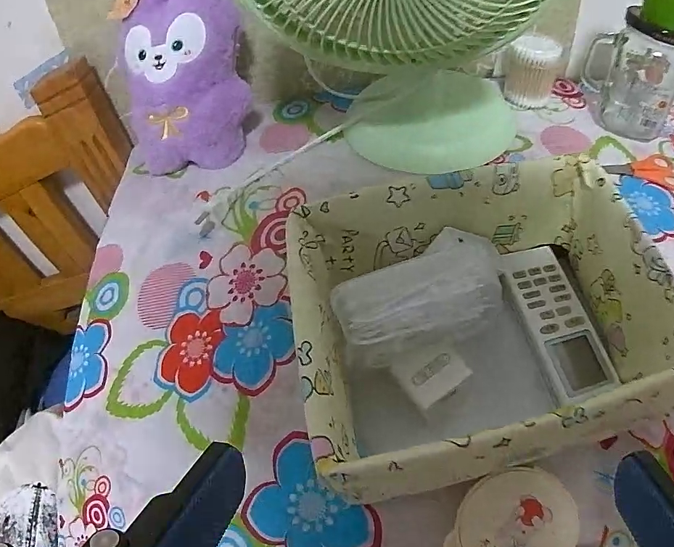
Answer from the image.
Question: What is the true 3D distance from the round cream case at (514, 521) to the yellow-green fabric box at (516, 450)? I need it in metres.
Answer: roughly 0.074 metres

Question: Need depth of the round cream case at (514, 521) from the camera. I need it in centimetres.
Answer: Looks like 20.9 centimetres.

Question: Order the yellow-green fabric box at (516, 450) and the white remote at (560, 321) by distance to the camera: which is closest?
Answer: Should be the yellow-green fabric box.

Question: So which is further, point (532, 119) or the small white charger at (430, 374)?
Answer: The farther one is point (532, 119).

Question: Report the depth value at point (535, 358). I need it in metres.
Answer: I'd say 0.258 metres.

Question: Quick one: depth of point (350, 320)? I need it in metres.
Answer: 0.228 metres.

